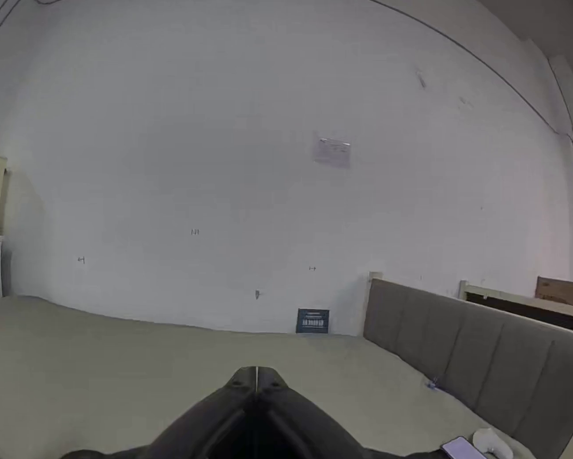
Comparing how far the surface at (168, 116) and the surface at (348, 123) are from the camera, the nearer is the surface at (168, 116).
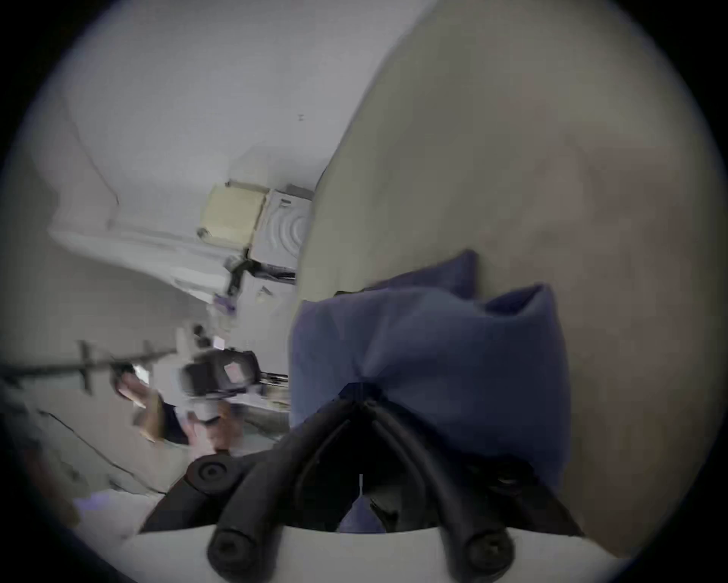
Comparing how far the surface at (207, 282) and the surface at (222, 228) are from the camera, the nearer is the surface at (222, 228).
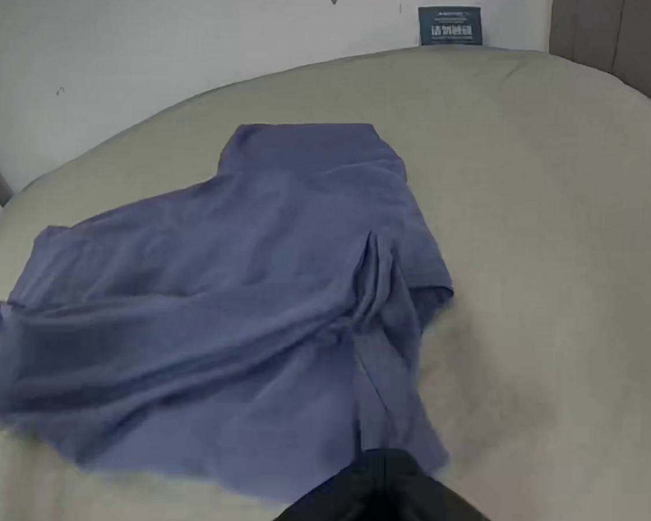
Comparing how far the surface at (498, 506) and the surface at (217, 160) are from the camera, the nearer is the surface at (498, 506).
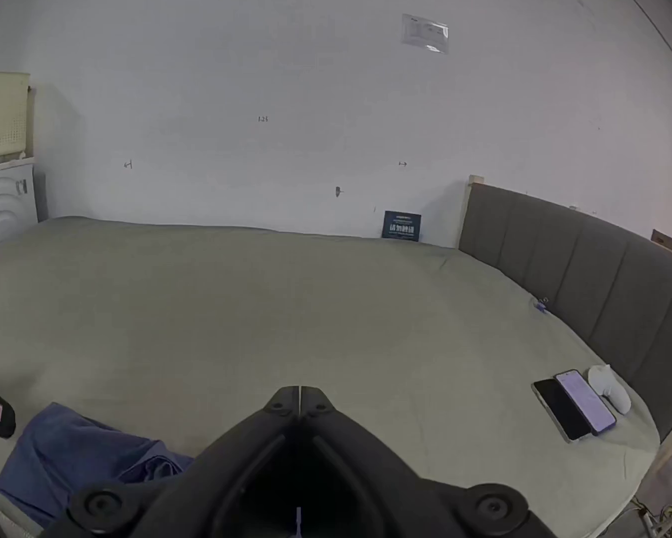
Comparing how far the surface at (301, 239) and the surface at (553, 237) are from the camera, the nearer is the surface at (553, 237).
